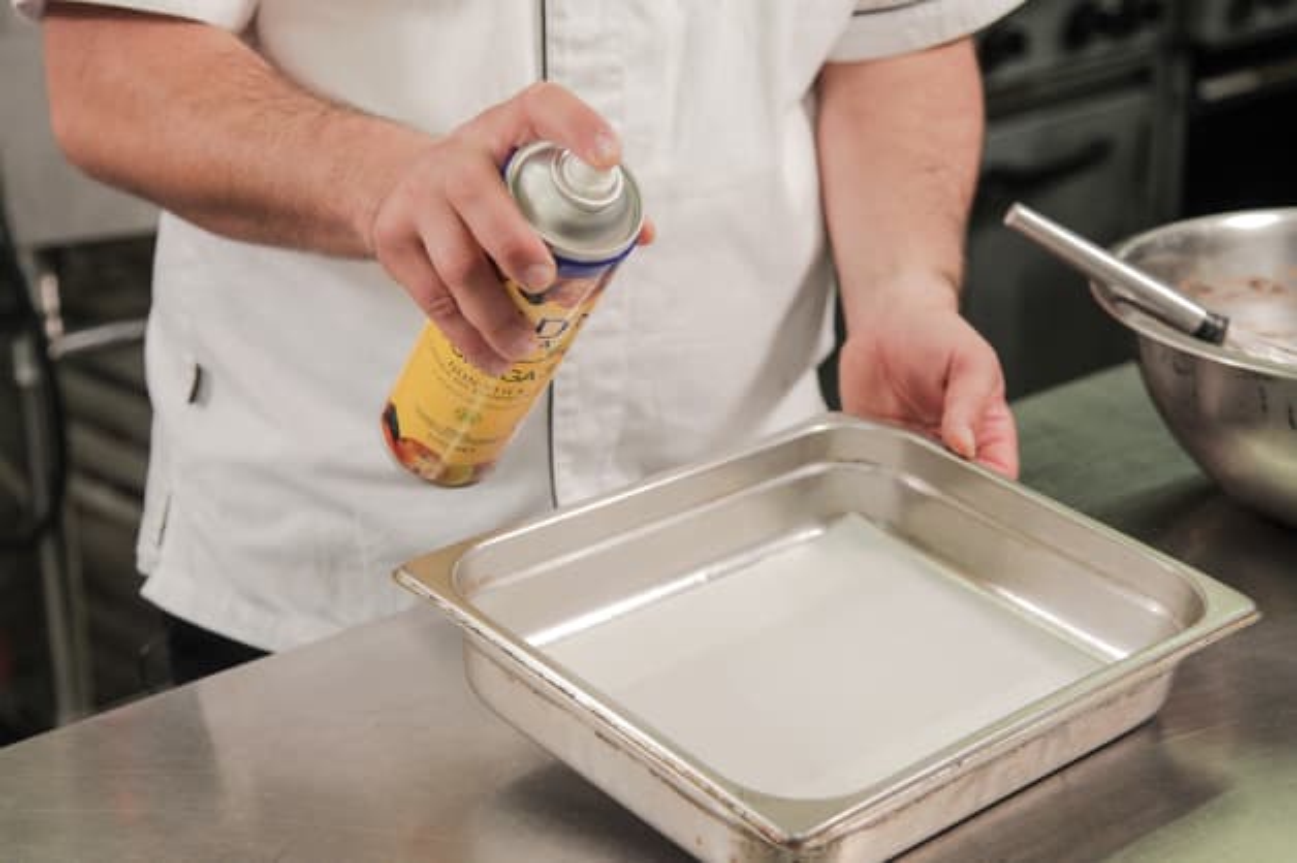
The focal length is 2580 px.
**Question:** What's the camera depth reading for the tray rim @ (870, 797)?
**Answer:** 3.8 feet

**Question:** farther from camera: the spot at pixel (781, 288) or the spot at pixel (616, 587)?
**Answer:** the spot at pixel (781, 288)

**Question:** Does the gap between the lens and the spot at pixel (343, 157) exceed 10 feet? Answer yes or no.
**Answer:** no

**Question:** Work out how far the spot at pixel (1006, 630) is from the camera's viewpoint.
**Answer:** 4.6 feet

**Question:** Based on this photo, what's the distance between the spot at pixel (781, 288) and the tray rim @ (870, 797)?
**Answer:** 2.0 feet

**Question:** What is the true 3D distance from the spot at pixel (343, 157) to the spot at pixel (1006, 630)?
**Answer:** 1.4 feet

